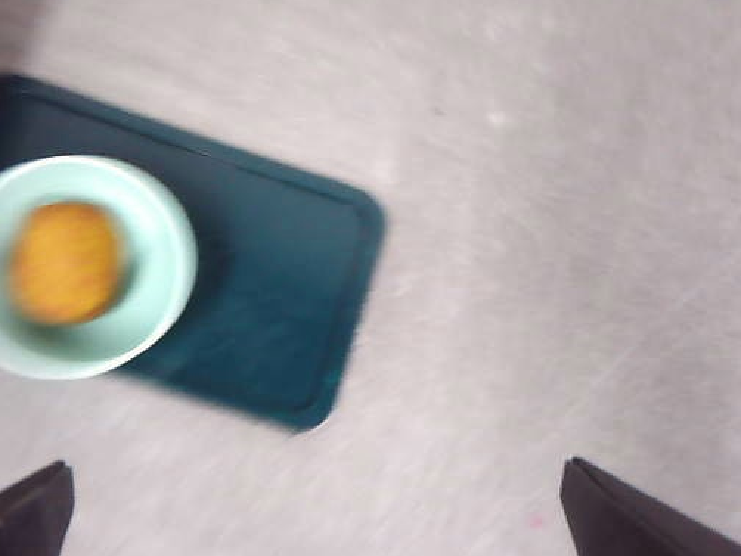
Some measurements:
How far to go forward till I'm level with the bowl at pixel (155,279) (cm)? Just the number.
25.9
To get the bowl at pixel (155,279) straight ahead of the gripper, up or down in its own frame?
down
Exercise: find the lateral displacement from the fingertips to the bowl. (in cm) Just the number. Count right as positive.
-9.3
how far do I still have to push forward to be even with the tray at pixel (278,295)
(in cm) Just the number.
28.8
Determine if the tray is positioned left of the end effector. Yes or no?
Yes
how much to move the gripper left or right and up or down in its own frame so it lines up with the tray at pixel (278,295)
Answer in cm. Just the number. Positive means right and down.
(-2.5, 6.3)
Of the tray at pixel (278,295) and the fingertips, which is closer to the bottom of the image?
The fingertips
